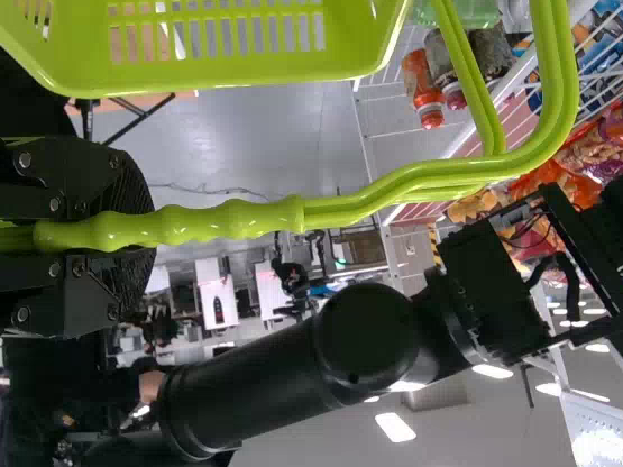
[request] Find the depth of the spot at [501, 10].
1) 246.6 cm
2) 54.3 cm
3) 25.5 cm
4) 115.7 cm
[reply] 2)
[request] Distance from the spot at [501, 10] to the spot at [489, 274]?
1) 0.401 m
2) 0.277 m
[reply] 1)
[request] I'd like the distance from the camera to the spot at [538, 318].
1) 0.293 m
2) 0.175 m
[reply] 1)
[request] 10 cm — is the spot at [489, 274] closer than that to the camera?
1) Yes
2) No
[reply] 2)
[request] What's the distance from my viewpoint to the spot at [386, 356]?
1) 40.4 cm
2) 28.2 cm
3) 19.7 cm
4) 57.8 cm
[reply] 2)
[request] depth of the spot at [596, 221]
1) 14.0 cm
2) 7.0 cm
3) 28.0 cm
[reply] 3)
